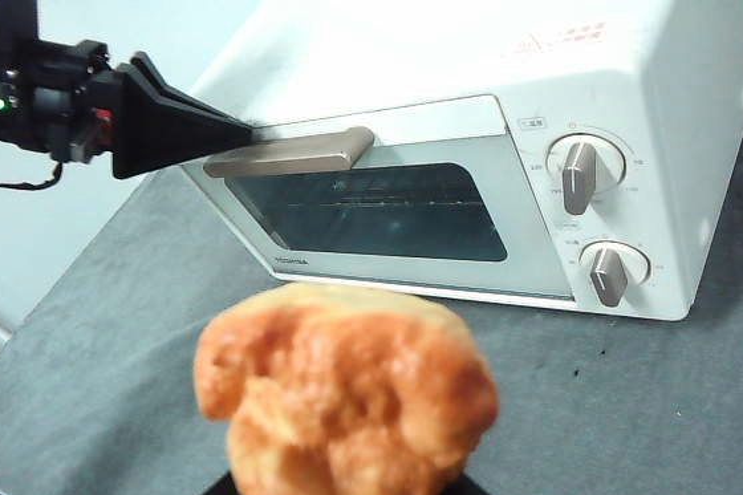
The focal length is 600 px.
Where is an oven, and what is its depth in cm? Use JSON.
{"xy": [649, 121], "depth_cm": 26.0}
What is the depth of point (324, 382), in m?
0.08
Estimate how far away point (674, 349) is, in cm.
37.7
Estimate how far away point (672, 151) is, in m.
0.28
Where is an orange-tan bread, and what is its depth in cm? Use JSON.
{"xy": [344, 425], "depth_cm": 8.5}
